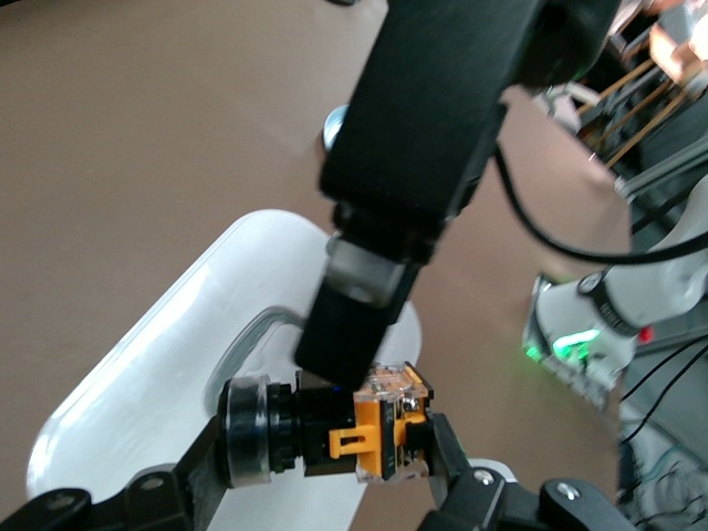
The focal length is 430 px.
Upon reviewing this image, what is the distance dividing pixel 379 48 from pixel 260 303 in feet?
1.03

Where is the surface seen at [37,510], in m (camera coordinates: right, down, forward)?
(-0.074, 0.056, 0.099)

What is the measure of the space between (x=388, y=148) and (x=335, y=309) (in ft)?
0.17

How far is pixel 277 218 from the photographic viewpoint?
1.498 feet

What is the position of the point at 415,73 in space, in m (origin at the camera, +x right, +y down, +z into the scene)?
(0.016, -0.055, 0.119)

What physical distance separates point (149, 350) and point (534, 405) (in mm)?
650

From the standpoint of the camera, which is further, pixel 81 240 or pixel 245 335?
pixel 81 240

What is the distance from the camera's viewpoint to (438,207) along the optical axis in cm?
11.5

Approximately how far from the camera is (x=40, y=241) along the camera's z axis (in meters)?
0.48

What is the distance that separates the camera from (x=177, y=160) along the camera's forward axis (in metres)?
0.61

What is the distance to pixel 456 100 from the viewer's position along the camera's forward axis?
11.7 cm

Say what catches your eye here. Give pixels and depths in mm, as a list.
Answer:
- switch (361, 430): 129 mm

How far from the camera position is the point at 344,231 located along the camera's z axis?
0.426ft

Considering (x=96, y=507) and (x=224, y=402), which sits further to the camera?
(x=224, y=402)

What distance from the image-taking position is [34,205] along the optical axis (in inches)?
19.38

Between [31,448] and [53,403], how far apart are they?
42 mm

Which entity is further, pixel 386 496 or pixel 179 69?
pixel 179 69

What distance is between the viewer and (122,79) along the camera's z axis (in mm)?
619
